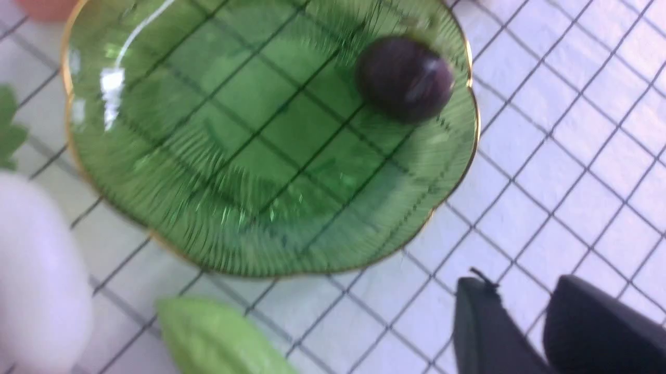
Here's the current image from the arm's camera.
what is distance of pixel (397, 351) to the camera 32 cm
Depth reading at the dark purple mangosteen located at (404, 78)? 30 cm
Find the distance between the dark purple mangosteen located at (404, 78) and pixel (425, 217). 9 cm
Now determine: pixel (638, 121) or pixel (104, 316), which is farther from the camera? Pixel (638, 121)
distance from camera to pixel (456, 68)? 31 cm
